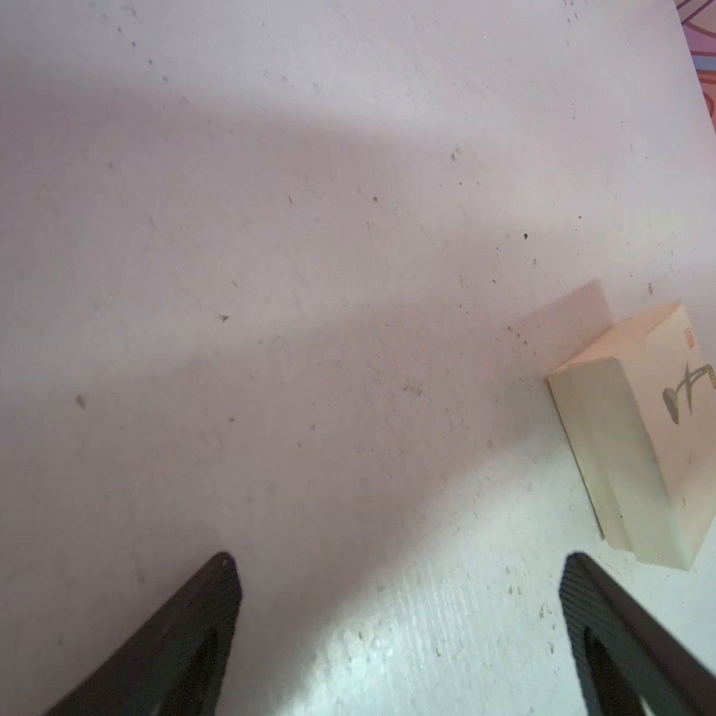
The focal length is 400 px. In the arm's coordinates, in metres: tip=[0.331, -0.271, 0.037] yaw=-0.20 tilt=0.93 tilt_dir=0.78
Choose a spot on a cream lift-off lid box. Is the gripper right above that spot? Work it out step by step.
Cream lift-off lid box: pixel (636, 401)
Spot straight below the gripper: (342, 559)
Gap right in the picture ~ 0.114 m
Gap up in the picture ~ 0.048 m
Picture right, in the arm's axes = (cos(yaw), sin(yaw)) = (cos(-0.20), sin(-0.20)) = (0.980, -0.199)
Picture up, in the arm's axes = (-sin(yaw), cos(yaw)) = (0.199, 0.980)
Move = gap right * picture right + gap up * picture up = 0.114 * (0.980, -0.199) + 0.048 * (0.199, 0.980) = (0.121, 0.024) m
Target = tip + move = (0.331, -0.271) + (0.121, 0.024) = (0.452, -0.247) m
Distance to move = sqrt(0.121**2 + 0.024**2) = 0.123 m
Lined up (within 0.02 m)? 0.123 >= 0.02, so no
